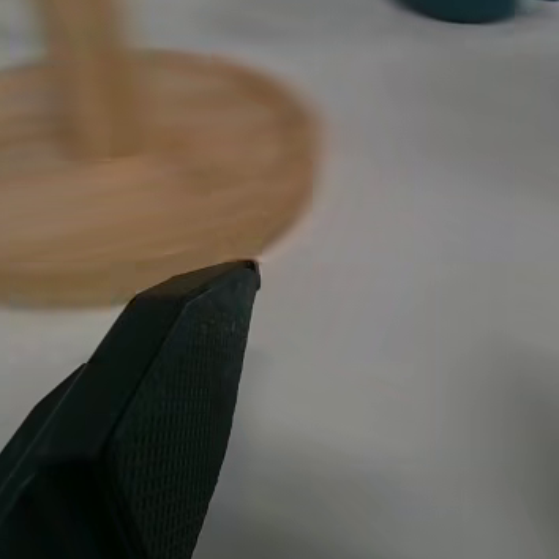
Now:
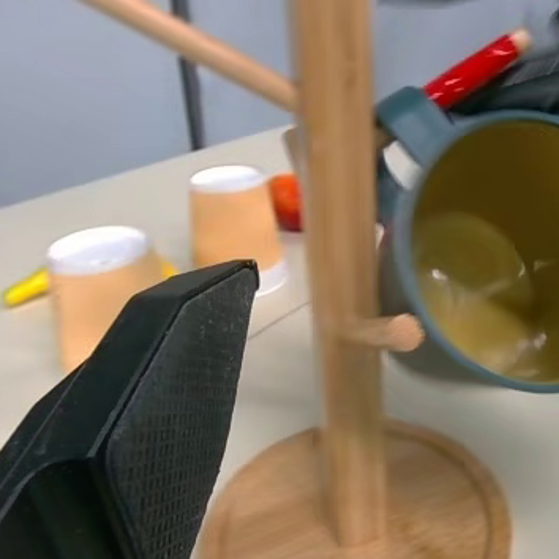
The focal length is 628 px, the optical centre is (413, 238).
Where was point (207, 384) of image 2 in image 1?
on the gripper
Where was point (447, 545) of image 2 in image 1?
[225, 167]
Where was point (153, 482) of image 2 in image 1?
on the gripper
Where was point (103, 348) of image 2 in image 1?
on the gripper
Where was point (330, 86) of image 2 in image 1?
out of view
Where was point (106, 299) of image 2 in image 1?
out of view
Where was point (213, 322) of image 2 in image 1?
on the gripper
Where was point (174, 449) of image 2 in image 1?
on the gripper
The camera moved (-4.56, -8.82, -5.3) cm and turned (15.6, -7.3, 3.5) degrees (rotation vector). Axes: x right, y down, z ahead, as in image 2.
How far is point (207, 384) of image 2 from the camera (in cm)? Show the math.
Same point in image 1: it moves with the camera, so can't triangulate
Estimated depth ~ 8.0 cm
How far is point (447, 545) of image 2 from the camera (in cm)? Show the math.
Same point in image 1: (225, 167)
Lens distortion: small
With the camera's turn undone = (225, 167) rotated by (-15.6, 7.3, -3.5) degrees = (310, 348)
Disparity in y = 348 - 545 = -197 px
Pixels from centre = 348 - 238 = 110 px
Depth = (focal length * move down - pixels from centre * move ahead) / disparity = (628 * (-8.82) - 110 * (-5.3)) / (-197) = (-5538.96 - (-583)) / (-197) = -4955.96 / (-197) = 25.2 cm
